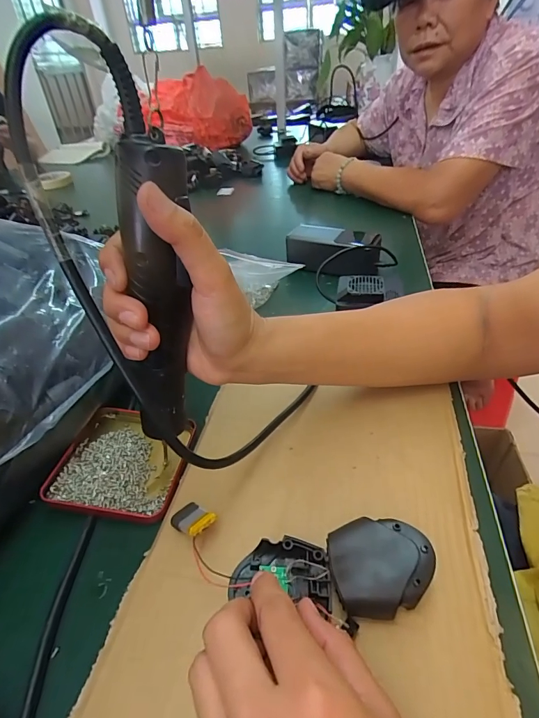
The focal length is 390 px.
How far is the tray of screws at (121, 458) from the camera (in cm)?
32.6
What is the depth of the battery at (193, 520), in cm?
26.6
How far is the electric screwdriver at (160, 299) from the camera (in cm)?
25.0
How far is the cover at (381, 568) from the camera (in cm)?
23.7
